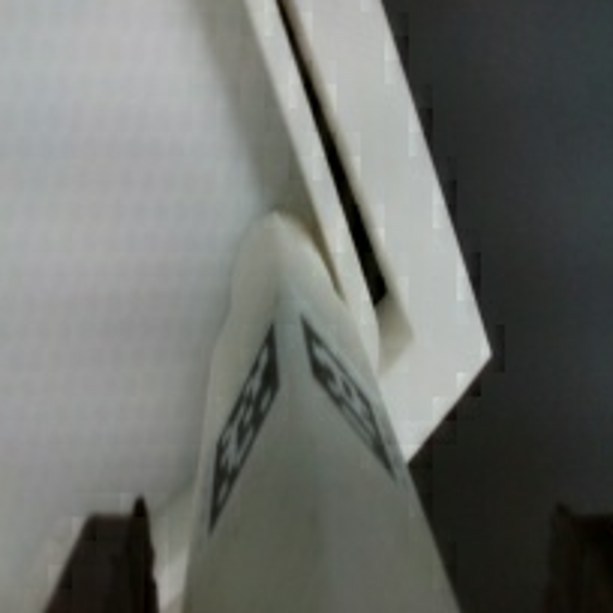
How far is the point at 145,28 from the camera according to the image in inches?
5.80

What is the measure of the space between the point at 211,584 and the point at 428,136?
0.406ft

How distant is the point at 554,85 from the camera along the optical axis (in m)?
0.17

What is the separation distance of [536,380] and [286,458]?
0.16m

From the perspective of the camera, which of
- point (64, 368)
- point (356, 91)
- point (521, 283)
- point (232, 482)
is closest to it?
point (232, 482)

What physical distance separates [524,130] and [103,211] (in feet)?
0.48

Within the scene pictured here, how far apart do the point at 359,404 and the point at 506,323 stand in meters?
0.11

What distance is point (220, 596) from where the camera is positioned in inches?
2.79

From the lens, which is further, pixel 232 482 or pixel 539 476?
pixel 539 476

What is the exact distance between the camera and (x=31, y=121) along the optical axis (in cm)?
14.7

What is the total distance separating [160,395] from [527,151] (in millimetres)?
142

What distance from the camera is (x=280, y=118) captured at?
15.7 centimetres

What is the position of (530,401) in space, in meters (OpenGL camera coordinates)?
(0.091, -0.022, -0.192)

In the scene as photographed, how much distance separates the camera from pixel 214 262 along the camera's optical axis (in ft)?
0.53

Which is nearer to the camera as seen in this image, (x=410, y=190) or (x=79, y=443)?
(x=410, y=190)

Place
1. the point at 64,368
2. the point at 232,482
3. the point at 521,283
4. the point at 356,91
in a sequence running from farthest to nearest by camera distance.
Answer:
the point at 521,283 > the point at 64,368 > the point at 356,91 > the point at 232,482

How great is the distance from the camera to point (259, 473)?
0.247 ft

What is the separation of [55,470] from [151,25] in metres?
0.09

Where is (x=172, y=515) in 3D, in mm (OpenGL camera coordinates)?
(-48, -42, -172)

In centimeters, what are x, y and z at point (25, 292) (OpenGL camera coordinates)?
(-9.0, 0.2, -15.5)

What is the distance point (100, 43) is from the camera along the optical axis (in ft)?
0.48

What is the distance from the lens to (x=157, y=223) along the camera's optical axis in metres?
0.16
